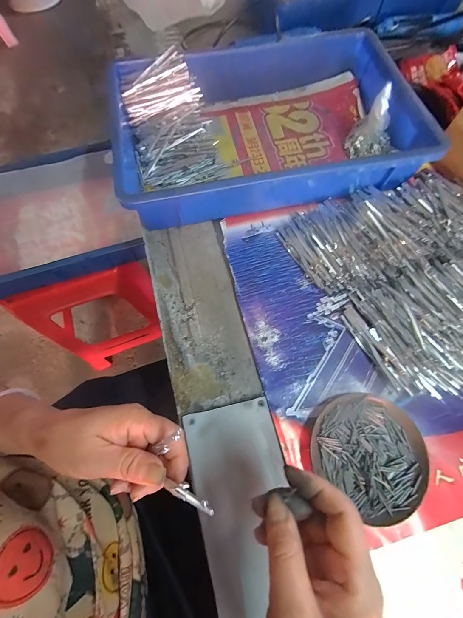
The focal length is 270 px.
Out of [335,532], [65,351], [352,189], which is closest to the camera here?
[335,532]

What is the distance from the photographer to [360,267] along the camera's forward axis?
0.344m

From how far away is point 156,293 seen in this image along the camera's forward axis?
0.354 meters

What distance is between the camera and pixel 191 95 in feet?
1.278

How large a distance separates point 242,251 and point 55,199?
51.6 centimetres

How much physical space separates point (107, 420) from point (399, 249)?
0.377 meters

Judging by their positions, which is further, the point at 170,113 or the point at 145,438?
the point at 170,113

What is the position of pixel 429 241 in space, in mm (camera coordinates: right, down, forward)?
(253, -87, 340)

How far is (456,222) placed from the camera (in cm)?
34.3

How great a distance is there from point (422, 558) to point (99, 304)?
1.094 metres

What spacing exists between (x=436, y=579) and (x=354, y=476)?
0.362 feet

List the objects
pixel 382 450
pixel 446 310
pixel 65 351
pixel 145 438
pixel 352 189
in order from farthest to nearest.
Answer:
1. pixel 65 351
2. pixel 352 189
3. pixel 446 310
4. pixel 382 450
5. pixel 145 438

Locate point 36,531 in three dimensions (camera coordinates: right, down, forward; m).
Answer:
(-0.167, 0.191, 0.229)

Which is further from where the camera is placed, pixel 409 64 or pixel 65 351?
pixel 65 351

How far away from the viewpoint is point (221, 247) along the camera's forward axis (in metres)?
0.375

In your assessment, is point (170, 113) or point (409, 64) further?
point (409, 64)

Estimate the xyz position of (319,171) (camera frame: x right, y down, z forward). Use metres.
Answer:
(0.111, -0.173, 0.336)

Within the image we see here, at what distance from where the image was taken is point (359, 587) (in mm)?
150

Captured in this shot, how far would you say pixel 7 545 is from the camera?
20.7 cm

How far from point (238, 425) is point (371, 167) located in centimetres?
36.3

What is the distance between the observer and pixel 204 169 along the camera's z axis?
16.32 inches

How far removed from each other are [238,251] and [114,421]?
0.845 feet

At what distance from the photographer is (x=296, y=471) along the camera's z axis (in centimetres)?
19.0
